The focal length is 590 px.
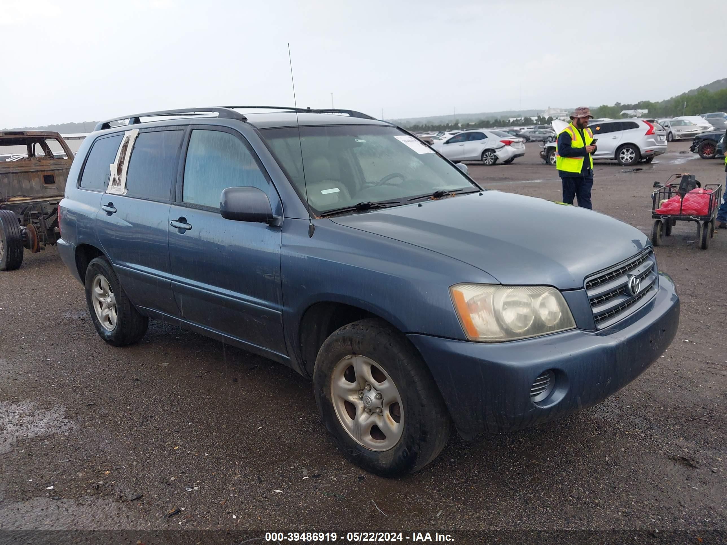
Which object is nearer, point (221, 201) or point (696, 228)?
point (221, 201)

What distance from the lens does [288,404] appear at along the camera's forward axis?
3844 millimetres

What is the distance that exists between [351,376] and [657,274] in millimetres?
1857

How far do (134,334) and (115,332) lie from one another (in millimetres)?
151

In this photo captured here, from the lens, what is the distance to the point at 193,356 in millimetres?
4785

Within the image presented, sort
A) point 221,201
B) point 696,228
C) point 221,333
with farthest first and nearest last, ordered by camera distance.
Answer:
point 696,228
point 221,333
point 221,201

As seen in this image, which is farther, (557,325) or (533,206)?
(533,206)

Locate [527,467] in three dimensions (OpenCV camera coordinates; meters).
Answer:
(0.84, 1.00, 3.03)

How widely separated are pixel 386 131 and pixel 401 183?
2.13 feet

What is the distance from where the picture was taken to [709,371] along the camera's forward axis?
4.02m

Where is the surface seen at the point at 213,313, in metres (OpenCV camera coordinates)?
(-0.95, 0.26, 3.77)

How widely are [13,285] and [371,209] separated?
6334 millimetres

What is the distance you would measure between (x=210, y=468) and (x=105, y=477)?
1.76ft

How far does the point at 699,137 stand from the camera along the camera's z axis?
75.7 feet

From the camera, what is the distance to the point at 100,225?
15.3 feet

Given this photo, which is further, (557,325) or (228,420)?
(228,420)

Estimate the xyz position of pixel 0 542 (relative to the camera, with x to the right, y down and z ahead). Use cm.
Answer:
(-159, 119, 259)

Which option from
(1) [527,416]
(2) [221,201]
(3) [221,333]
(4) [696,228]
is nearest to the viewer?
(1) [527,416]

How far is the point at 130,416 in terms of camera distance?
149 inches

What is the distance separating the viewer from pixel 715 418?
3.41 m

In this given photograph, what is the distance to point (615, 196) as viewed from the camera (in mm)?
13188

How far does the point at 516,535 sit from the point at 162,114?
3.77 meters

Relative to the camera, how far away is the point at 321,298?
2998 mm
